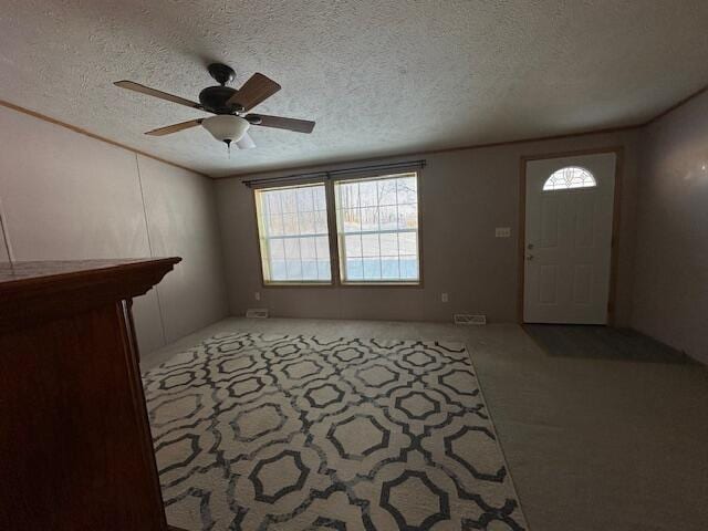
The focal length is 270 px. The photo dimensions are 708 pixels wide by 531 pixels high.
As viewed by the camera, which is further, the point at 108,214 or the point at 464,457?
the point at 108,214

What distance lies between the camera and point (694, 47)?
1.65 meters

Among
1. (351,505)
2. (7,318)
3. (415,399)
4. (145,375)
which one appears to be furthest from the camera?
(145,375)

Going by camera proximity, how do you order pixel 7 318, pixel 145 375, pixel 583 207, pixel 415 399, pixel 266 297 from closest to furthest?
pixel 7 318 < pixel 415 399 < pixel 145 375 < pixel 583 207 < pixel 266 297

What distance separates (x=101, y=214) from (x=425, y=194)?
137 inches

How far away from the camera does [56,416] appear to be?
429 mm

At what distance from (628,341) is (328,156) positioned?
3.82 metres

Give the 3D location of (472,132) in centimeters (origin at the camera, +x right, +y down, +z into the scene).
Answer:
(125, -140, 288)

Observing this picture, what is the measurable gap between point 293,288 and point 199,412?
7.58ft

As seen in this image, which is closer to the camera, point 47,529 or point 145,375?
point 47,529

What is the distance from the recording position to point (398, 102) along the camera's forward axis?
221cm

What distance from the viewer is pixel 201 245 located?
3.93 metres

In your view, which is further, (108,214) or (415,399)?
(108,214)

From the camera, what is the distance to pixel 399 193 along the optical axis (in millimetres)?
3662

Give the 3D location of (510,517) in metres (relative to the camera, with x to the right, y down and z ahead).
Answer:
(0.68, 1.09, 1.19)

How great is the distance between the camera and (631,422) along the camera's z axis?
5.51ft

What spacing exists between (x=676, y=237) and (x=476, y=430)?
262cm

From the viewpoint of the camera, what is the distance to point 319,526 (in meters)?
1.19

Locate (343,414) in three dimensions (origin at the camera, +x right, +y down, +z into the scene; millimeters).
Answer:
(-72, 1016, 1877)

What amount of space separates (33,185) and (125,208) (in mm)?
713

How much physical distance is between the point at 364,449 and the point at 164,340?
2871 millimetres

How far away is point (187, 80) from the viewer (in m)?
1.80

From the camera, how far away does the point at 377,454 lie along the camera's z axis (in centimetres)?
154
